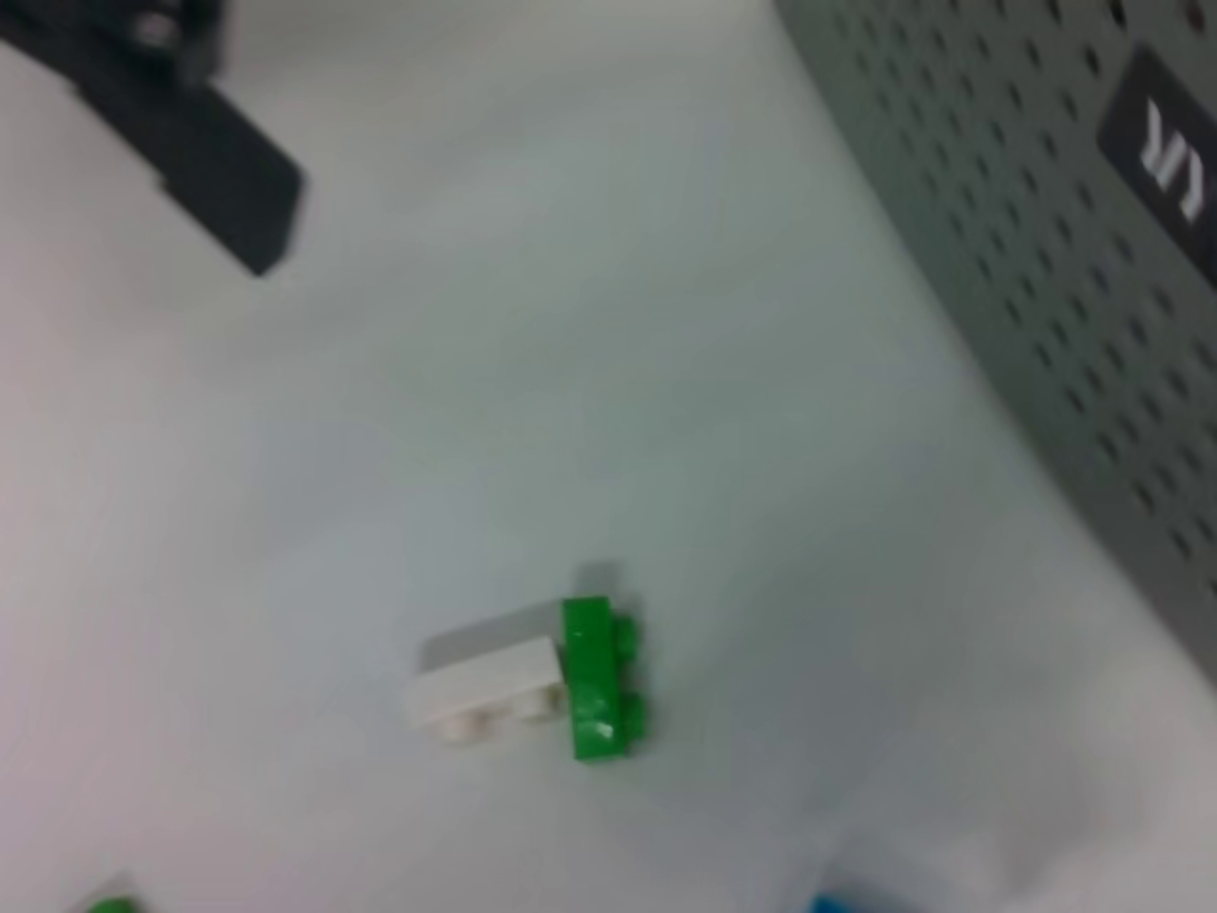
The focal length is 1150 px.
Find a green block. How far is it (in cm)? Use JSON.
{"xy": [601, 641], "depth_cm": 22.4}
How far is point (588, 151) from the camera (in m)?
0.276
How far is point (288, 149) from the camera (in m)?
0.283
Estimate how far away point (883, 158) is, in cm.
23.8
